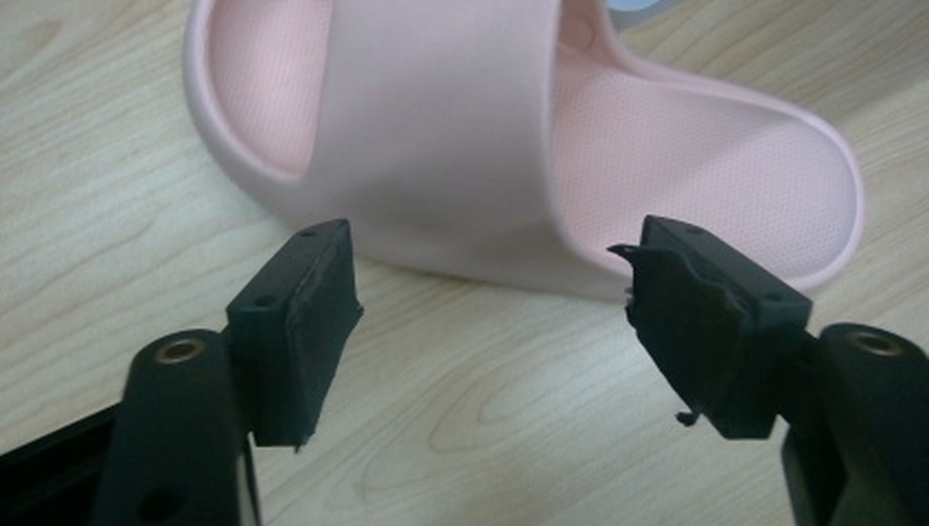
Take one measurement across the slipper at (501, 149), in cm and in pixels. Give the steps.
True span ≈ 26.4 cm
Edge pixels: (211, 149), (849, 149)
Apparent span = 849 - 211 = 638 px
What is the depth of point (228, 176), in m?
0.193
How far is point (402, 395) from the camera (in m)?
0.189
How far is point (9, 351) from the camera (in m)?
0.183
